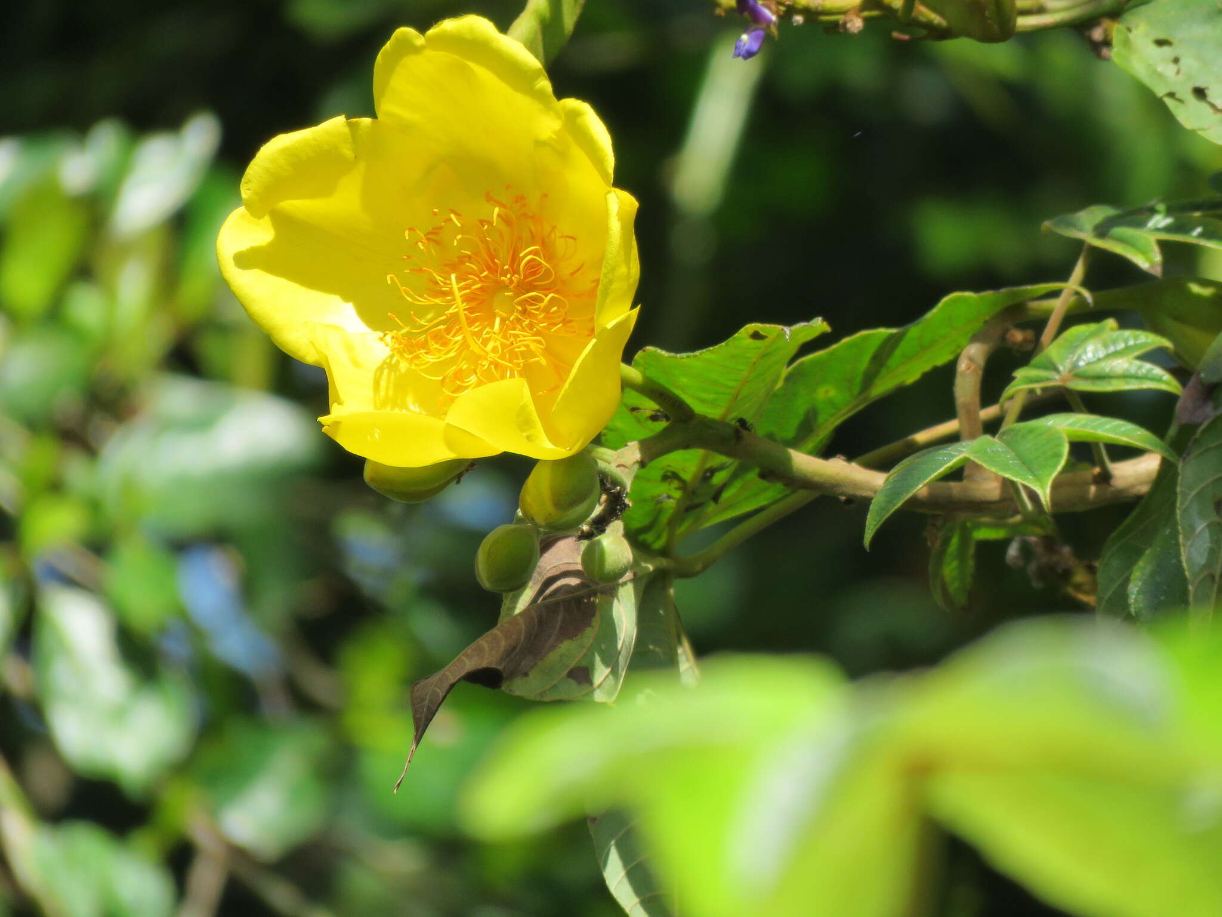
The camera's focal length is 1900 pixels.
| width across the yellow flower @ (445, 255) | 92 millimetres. |
| the insect-chewed leaf @ (545, 641) → the yellow petal @ (329, 229) length | 107 millimetres. |
| gripper opening for the orange stamen cluster | 44 millimetres. |
| grip width for the yellow petal @ (329, 229) | 45 millimetres. |
